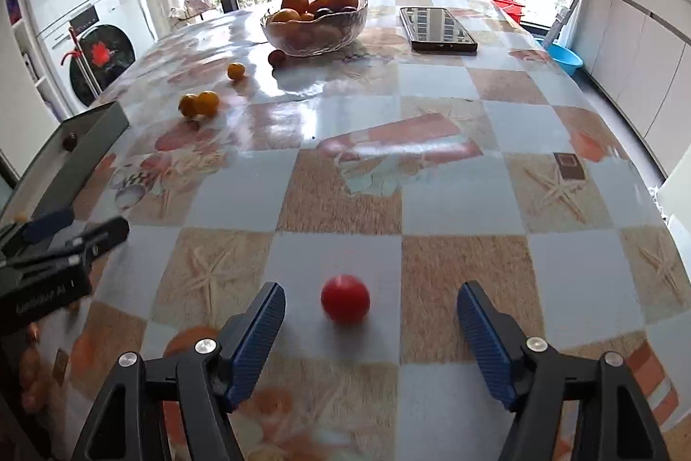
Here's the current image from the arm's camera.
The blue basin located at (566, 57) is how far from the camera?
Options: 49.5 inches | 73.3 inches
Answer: 49.5 inches
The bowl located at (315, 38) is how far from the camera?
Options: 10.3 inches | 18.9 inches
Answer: 10.3 inches
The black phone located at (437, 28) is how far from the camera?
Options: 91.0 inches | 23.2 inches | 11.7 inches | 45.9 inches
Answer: 11.7 inches
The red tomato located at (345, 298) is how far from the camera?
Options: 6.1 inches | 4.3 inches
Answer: 4.3 inches
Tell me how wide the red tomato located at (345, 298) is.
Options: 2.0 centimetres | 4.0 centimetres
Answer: 2.0 centimetres
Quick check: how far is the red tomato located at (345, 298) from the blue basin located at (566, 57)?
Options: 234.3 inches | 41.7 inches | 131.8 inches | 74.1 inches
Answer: 74.1 inches
